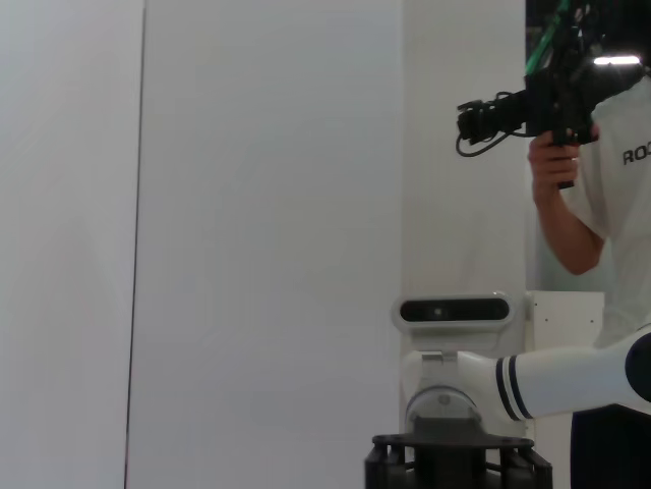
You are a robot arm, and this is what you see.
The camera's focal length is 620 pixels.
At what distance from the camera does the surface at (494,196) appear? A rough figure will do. 1654 mm.
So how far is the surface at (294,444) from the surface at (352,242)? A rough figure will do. 291 mm.
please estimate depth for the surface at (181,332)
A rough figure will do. 890 mm.
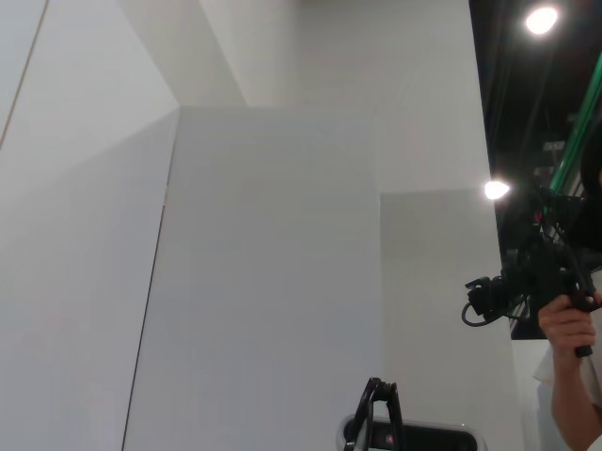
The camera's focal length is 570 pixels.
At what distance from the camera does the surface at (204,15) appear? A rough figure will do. 1342 mm.
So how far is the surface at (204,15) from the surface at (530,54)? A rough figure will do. 2557 mm.
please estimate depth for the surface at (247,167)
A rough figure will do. 1042 mm.
